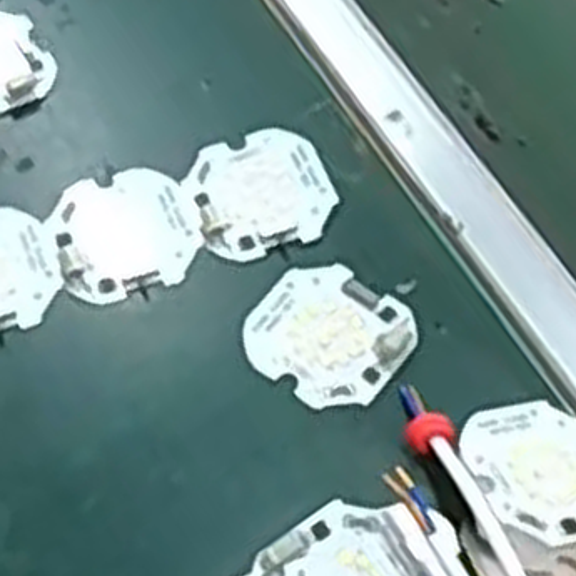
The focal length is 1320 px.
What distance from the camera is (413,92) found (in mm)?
476

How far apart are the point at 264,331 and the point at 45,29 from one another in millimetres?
149

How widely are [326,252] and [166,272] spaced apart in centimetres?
5.3

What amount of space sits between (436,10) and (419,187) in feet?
0.294

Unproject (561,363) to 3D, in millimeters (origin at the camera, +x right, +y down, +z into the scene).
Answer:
(86, 24, 418)

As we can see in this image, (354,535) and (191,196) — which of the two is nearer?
(354,535)

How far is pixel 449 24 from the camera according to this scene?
50.2 centimetres

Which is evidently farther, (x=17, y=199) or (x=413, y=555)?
(x=17, y=199)

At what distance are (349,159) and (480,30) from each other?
0.301ft

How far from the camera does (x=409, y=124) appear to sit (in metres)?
0.461

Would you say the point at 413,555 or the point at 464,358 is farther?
the point at 464,358

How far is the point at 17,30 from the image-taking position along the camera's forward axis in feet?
1.559

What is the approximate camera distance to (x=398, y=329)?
41.9 centimetres

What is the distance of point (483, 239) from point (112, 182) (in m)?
0.126

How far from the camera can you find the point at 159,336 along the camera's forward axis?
1.368 ft

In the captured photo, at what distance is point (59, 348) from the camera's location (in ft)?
1.353

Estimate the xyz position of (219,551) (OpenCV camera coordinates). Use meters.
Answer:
(-0.020, 0.075, 0.375)

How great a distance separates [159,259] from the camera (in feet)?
1.407

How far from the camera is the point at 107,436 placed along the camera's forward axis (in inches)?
15.52

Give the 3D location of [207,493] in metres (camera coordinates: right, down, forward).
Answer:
(-0.023, 0.060, 0.386)

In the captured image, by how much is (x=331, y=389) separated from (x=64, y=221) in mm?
106
